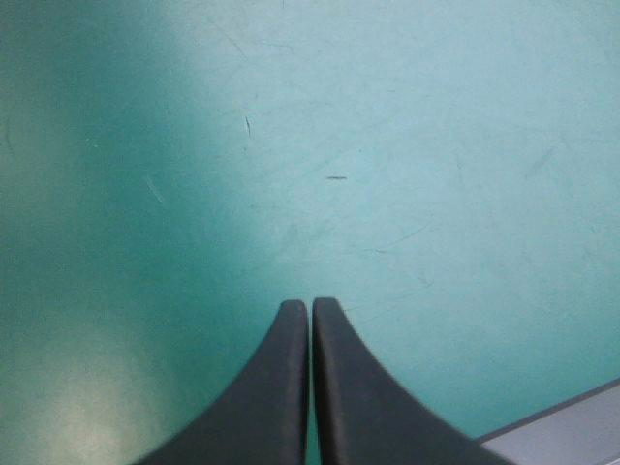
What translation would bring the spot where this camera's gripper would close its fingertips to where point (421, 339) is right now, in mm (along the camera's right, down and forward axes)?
(50, 27, 96)

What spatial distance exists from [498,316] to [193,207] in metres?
0.150

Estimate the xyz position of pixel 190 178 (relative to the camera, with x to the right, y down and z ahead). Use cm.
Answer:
(-5.6, -1.4, 23.0)

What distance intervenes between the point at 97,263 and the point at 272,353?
0.158 metres

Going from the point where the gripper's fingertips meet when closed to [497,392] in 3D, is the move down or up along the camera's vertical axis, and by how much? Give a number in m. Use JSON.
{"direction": "down", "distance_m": 0.049}

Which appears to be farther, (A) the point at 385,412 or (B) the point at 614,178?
(B) the point at 614,178

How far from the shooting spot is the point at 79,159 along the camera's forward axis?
23.1 centimetres

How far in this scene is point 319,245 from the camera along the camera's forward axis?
0.224 meters

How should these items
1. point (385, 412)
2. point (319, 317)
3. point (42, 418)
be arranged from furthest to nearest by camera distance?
1. point (42, 418)
2. point (319, 317)
3. point (385, 412)

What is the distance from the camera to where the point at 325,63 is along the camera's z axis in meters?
0.245

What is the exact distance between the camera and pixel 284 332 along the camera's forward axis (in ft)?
0.318

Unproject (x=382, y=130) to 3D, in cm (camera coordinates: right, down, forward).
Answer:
(3.8, -3.9, 23.8)

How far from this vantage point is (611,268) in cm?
22.6

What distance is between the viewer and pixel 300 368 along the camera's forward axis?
86 mm

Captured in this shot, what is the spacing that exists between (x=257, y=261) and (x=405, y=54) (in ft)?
0.426

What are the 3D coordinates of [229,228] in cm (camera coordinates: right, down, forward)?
(-3.6, 0.9, 22.5)

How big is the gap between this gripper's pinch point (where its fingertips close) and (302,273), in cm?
10.1

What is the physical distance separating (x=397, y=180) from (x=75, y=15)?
0.604 feet

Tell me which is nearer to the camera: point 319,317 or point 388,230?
point 319,317

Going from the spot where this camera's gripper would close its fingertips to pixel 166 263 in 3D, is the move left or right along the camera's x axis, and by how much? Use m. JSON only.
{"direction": "left", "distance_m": 0.066}

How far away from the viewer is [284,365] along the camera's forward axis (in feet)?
0.279

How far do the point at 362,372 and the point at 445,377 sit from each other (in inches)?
5.82

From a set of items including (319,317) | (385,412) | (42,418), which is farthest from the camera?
(42,418)

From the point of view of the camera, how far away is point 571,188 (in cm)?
23.4

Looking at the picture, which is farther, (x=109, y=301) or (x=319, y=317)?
(x=109, y=301)

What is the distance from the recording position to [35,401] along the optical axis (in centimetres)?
20.6

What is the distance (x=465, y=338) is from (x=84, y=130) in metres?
0.204
